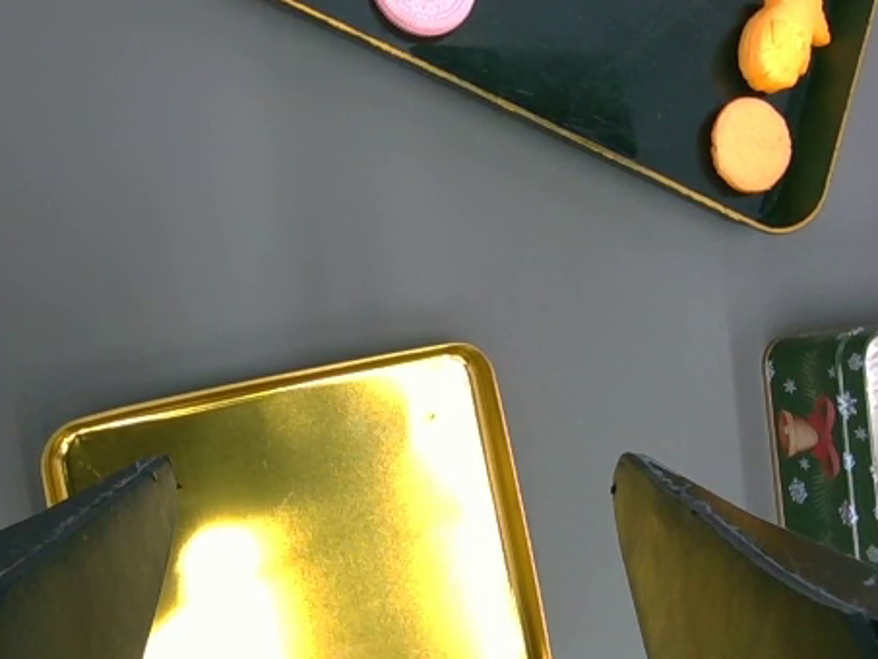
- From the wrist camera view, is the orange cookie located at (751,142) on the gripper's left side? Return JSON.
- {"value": false}
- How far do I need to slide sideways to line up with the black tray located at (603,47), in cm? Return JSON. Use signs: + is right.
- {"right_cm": 9.2}
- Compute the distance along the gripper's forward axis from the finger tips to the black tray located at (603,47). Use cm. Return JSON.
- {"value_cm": 24.7}
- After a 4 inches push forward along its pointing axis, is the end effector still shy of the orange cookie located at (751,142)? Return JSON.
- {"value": true}
